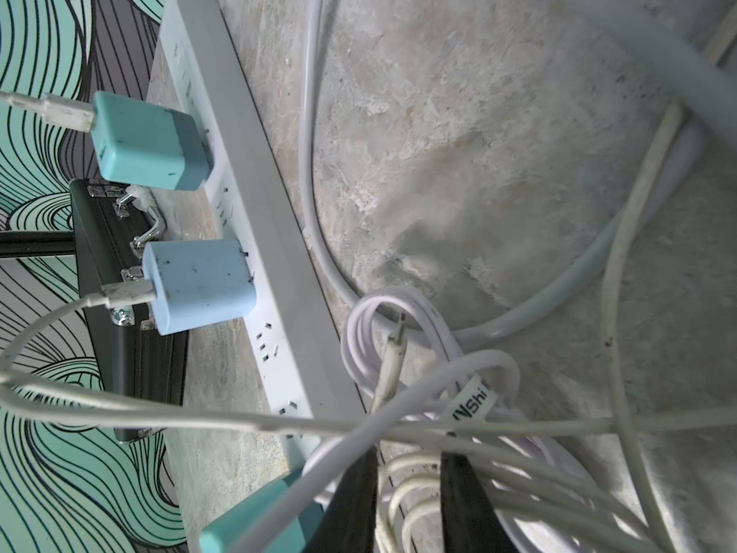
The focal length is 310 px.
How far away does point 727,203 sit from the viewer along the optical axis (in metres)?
0.067

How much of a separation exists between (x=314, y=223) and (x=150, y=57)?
1.288 feet

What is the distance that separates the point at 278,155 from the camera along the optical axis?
0.210 m

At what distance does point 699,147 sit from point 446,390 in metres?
0.097

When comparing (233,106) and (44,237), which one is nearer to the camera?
(233,106)

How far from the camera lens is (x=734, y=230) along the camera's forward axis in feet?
0.218

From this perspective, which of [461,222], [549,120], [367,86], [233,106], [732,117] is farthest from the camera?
[233,106]

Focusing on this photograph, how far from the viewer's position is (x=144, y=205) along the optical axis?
454 millimetres

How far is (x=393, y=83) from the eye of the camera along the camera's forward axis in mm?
138

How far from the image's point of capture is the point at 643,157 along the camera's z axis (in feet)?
0.254

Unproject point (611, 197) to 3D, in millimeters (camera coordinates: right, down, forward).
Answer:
(71, -21, 84)

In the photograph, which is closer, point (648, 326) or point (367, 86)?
point (648, 326)

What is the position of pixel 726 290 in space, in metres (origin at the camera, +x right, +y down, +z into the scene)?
(0.090, 0.003, 0.068)

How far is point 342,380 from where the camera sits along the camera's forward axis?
174 mm

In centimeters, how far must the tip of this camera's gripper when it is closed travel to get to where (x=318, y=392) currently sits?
7.9

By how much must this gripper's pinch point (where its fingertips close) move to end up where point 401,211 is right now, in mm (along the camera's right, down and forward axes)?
(5, -77, 45)

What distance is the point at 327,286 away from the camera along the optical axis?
7.36 inches

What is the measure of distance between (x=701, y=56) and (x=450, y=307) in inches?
3.82

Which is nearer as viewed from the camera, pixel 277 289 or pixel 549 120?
pixel 549 120

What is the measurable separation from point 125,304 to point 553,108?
198 mm

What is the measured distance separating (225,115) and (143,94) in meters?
0.341

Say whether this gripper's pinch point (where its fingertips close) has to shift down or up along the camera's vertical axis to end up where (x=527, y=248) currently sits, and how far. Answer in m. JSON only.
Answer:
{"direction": "up", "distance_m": 0.059}

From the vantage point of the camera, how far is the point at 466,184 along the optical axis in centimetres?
11.6

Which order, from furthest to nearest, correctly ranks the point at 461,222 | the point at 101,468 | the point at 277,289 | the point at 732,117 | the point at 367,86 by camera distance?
the point at 101,468
the point at 277,289
the point at 367,86
the point at 461,222
the point at 732,117

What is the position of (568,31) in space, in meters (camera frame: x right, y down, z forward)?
(0.061, -0.070, 0.088)

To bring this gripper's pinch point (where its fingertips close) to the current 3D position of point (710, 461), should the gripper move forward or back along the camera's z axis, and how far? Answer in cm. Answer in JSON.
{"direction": "back", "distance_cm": 2.0}

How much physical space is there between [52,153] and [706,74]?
2.276 feet
